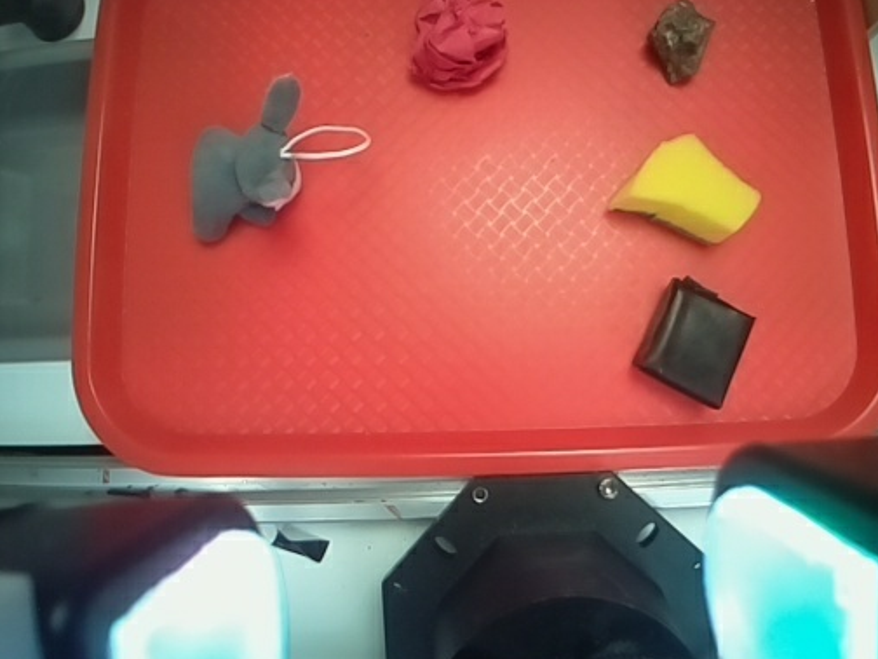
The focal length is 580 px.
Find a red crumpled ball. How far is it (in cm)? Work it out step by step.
Location: (460, 35)
Edge pixels: (418, 30), (506, 39)
Apparent size = sqrt((506 - 418)^2 + (39 - 30)^2) = 88 px
True size ≈ 4.5 cm
Depth = focal length * true size / apparent size = 580 * 4.5 / 88 = 29.7 cm
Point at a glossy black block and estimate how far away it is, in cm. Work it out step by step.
Location: (694, 340)
Edge pixels: (673, 387), (718, 297)
Apparent size = sqrt((718 - 673)^2 + (387 - 297)^2) = 101 px
True size ≈ 4.8 cm
Depth = focal length * true size / apparent size = 580 * 4.8 / 101 = 27.6 cm
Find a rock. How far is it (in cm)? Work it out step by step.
Location: (680, 39)
Edge pixels: (661, 64), (702, 16)
Apparent size = sqrt((702 - 661)^2 + (64 - 16)^2) = 63 px
True size ≈ 3.2 cm
Depth = focal length * true size / apparent size = 580 * 3.2 / 63 = 29.5 cm
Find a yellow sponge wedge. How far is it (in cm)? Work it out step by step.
Location: (687, 196)
Edge pixels: (643, 164), (727, 238)
Apparent size = sqrt((727 - 643)^2 + (238 - 164)^2) = 112 px
True size ≈ 5.4 cm
Depth = focal length * true size / apparent size = 580 * 5.4 / 112 = 28.0 cm
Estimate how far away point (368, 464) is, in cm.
27.2
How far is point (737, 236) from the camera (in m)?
0.298
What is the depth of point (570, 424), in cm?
28.7
